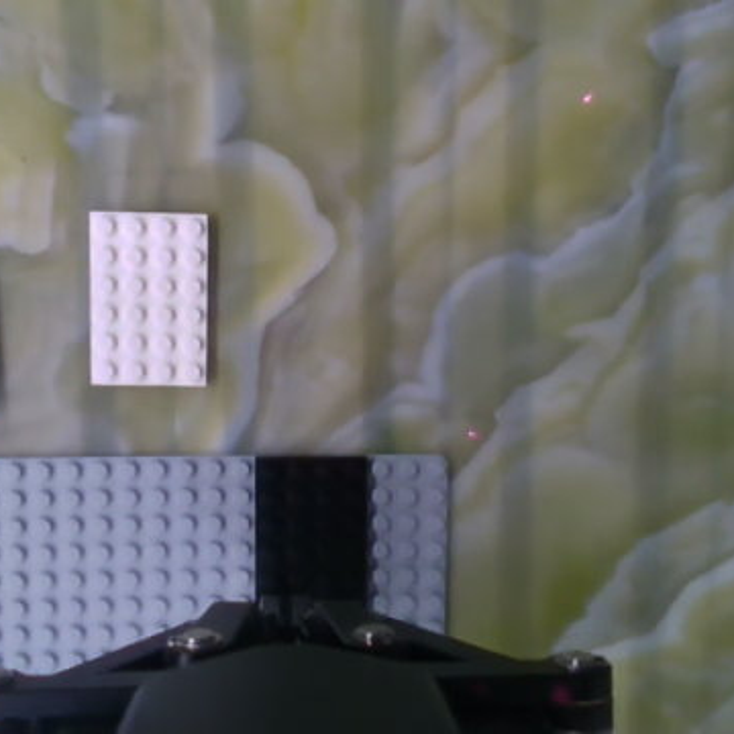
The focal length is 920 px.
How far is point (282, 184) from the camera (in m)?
0.25
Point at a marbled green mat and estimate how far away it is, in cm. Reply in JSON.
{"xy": [624, 243], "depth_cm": 26.0}
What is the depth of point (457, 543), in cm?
26.9
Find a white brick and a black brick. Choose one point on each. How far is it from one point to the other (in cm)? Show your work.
White brick: at (147, 300), depth ≈ 25.4 cm
Black brick: at (312, 525), depth ≈ 26.3 cm
Gap across the image ≈ 7.8 cm
Depth gap = 26.3 - 25.4 = 0.9 cm
Total distance = √(gap across the image² + depth gap²) = √(7.8² + 0.9²) = 7.9 cm
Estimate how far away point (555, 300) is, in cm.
26.2
